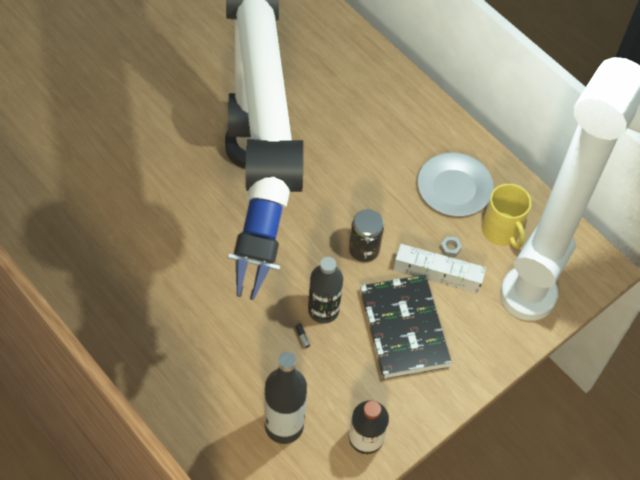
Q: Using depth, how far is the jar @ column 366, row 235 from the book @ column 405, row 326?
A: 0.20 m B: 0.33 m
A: A
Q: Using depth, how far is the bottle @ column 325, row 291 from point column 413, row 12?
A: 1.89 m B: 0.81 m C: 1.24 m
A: B
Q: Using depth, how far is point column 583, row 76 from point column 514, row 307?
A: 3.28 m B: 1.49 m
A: B
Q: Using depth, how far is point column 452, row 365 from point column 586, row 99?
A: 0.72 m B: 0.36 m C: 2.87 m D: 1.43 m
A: A
